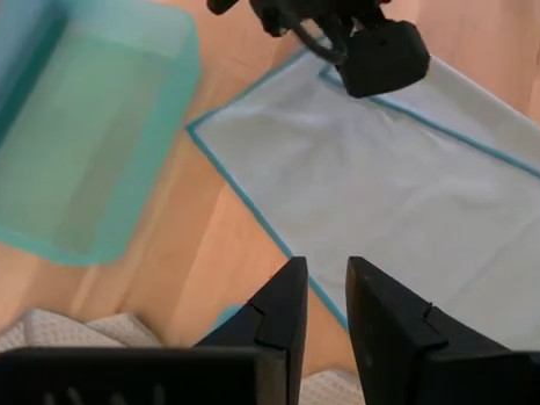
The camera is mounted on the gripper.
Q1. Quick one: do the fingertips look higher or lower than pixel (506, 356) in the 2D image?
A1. In the 2D image, the fingertips appear higher than pixel (506, 356).

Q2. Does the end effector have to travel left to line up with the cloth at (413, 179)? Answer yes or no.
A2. no

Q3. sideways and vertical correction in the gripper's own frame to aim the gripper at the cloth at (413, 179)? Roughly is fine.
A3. Move the gripper 11 cm right and 4 cm down.

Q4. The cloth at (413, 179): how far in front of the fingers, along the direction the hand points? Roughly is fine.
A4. 27 cm in the pointing direction.

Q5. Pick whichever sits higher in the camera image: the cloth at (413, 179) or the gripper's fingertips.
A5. The cloth at (413, 179) is higher in the camera image.

